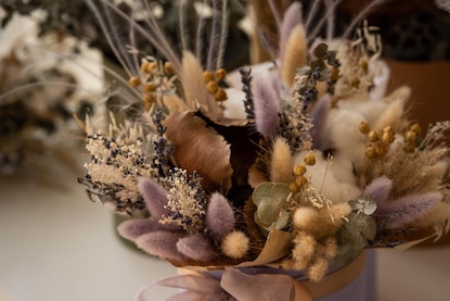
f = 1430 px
Please tell me how long the beige dried leaf at column 200, row 150 is.
Answer: 2.7 inches or so.
closer to camera: the terracotta vase at column 445, row 105 or the beige dried leaf at column 200, row 150?
Answer: The beige dried leaf is closer to the camera.
